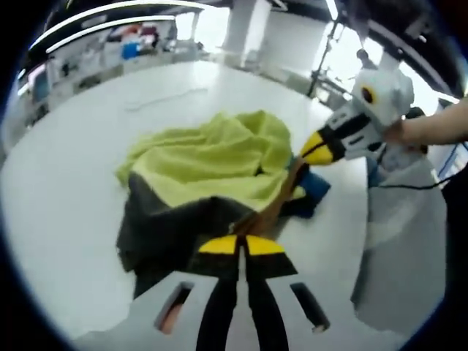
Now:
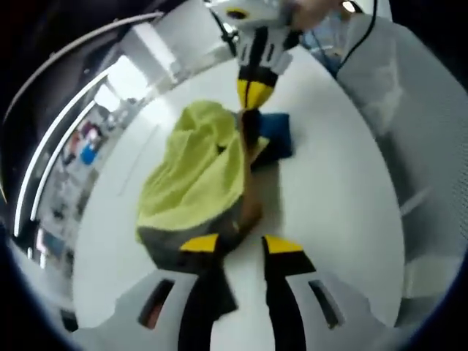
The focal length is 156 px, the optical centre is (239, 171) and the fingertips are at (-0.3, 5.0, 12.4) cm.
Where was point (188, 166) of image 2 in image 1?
[221, 158]
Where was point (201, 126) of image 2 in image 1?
[262, 138]
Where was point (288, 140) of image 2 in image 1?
[315, 204]
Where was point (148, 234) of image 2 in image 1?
[140, 188]
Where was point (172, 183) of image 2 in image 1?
[194, 158]
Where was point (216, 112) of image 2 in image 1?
[283, 141]
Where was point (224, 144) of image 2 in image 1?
[266, 170]
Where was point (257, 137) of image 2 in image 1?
[296, 186]
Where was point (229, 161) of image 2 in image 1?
[262, 190]
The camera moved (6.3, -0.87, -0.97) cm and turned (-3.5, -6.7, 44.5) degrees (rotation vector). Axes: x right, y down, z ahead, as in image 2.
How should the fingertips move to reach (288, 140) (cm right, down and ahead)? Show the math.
Same point in image 1: (315, 204)
Lens distortion: too large to triangulate
Estimated depth ≈ 18.0 cm
Right of the camera ≈ 5.9 cm
Down from the camera ≈ -3.7 cm
From the fingertips = (right, down, depth) − fingertips = (5.9, -3.7, 18.0) − (-0.3, 5.0, 12.4) = (6.2, -8.7, 5.6) cm
If I closed now, would that point be between the fingertips? no
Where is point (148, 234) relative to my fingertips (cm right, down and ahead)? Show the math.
Same point in image 1: (140, 188)
Lens distortion: too large to triangulate
Estimated depth ≈ 14.5 cm
Right of the camera ≈ -10.5 cm
Down from the camera ≈ 7.2 cm
From the fingertips = (right, down, depth) − fingertips = (-10.5, 7.2, 14.5) − (-0.3, 5.0, 12.4) = (-10.2, 2.2, 2.1) cm
If I closed now, would that point be between the fingertips? no
